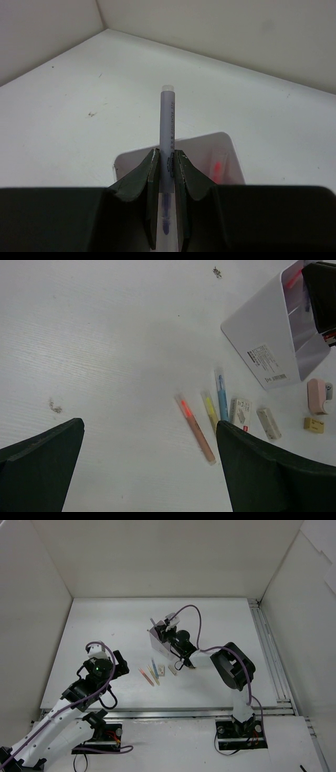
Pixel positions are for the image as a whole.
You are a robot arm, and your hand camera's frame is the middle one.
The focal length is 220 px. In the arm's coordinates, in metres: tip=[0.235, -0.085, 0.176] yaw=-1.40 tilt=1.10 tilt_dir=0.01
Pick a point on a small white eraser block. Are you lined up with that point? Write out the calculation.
Small white eraser block: at (269, 424)
Where the gripper would land if it went straight down: (116, 432)
Offset right in the image: about 0.243 m
Offset up in the image: about 0.016 m
Image right, in the arm's axes = (cos(yaw), sin(yaw)) = (cos(-1.40), sin(-1.40)) = (0.170, -0.985)
Image up, in the arm's axes = (-sin(yaw), cos(yaw)) = (0.985, 0.170)
Move = offset right * image right + offset up * image up = 0.243 * (0.170, -0.985) + 0.016 * (0.985, 0.170) = (0.057, -0.237) m
Goal = tip + move = (0.235, -0.085) + (0.057, -0.237) = (0.292, -0.322) m
Distance to move = sqrt(0.057^2 + (-0.237)^2) = 0.244 m
Lined up (within 0.02 m)? 0.244 >= 0.02, so no
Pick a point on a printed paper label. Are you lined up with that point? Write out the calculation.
Printed paper label: at (269, 364)
Where the gripper would land if it went straight down: (116, 432)
Offset right in the image: about 0.225 m
Offset up in the image: about 0.106 m
Image right, in the arm's axes = (cos(yaw), sin(yaw)) = (cos(-1.40), sin(-1.40)) = (0.170, -0.985)
Image up, in the arm's axes = (-sin(yaw), cos(yaw)) = (0.985, 0.170)
Move = offset right * image right + offset up * image up = 0.225 * (0.170, -0.985) + 0.106 * (0.985, 0.170) = (0.143, -0.204) m
Goal = tip + move = (0.235, -0.085) + (0.143, -0.204) = (0.378, -0.289) m
Distance to move = sqrt(0.143^2 + (-0.204)^2) = 0.249 m
Lined up (within 0.02 m)? 0.249 >= 0.02, so no
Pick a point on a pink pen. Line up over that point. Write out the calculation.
Pink pen: at (195, 429)
Where the gripper would land if it went straight down: (116, 432)
Offset right in the image: about 0.117 m
Offset up in the image: about 0.006 m
Image right, in the arm's axes = (cos(yaw), sin(yaw)) = (cos(-1.40), sin(-1.40)) = (0.170, -0.985)
Image up, in the arm's axes = (-sin(yaw), cos(yaw)) = (0.985, 0.170)
Move = offset right * image right + offset up * image up = 0.117 * (0.170, -0.985) + 0.006 * (0.985, 0.170) = (0.026, -0.114) m
Goal = tip + move = (0.235, -0.085) + (0.026, -0.114) = (0.261, -0.199) m
Distance to move = sqrt(0.026^2 + (-0.114)^2) = 0.117 m
Lined up before moving (within 0.02 m)? 0.117 >= 0.02, so no
